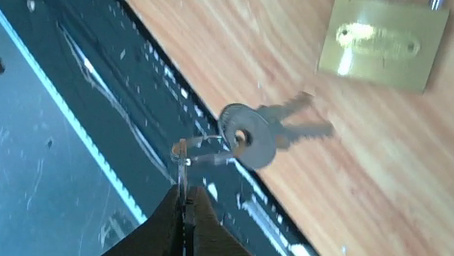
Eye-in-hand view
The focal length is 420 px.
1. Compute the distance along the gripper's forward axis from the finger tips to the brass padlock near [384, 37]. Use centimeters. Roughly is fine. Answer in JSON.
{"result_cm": 13}
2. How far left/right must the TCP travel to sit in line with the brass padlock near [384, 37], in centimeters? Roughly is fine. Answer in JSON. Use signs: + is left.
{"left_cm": -11}
